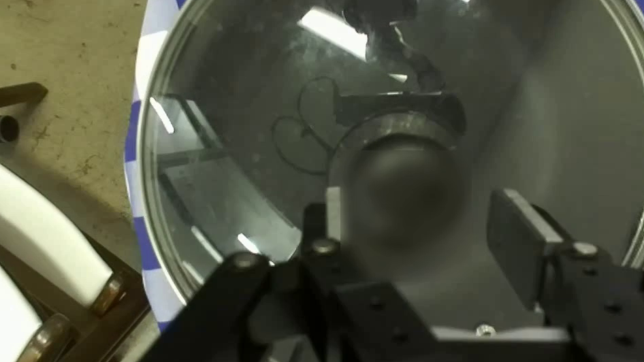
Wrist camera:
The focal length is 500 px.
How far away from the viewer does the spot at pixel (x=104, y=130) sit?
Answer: About 1.148 m
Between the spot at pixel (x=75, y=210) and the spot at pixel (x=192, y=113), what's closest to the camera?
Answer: The spot at pixel (x=192, y=113)
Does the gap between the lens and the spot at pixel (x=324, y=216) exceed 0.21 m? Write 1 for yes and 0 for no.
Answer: 0
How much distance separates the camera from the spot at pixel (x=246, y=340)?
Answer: About 0.110 m
